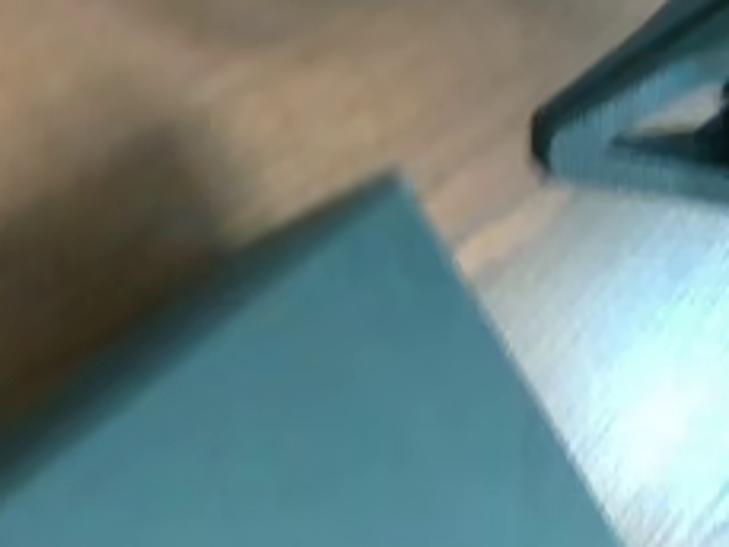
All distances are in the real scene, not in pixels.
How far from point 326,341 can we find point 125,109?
12.6 cm

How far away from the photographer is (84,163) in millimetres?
326

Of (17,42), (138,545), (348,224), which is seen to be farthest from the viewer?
(17,42)

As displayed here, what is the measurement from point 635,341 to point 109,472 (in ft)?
1.112

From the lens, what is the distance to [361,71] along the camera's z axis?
42.5 centimetres

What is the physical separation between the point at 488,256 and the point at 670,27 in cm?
20.2

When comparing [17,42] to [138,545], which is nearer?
[138,545]

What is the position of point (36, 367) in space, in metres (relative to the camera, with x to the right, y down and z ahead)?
(-0.098, 0.028, 0.299)

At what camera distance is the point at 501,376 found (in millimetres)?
307

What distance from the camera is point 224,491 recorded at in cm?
23.5

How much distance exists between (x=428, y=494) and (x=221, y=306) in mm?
74

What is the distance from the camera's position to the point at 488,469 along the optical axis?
11.59 inches

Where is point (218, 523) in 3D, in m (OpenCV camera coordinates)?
(-0.034, 0.056, 0.232)

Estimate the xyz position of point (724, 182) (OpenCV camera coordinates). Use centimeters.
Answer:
(8.5, -2.2, 26.2)

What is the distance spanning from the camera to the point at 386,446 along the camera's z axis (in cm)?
27.1

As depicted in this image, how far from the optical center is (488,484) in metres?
0.293

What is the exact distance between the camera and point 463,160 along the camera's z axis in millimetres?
456

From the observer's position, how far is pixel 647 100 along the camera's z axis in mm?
247

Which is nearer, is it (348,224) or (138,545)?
(138,545)

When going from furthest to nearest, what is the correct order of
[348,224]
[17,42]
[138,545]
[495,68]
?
[495,68] → [17,42] → [348,224] → [138,545]

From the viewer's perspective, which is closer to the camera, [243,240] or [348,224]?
[348,224]

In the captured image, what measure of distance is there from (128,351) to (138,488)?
0.189 feet

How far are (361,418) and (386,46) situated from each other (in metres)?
0.217
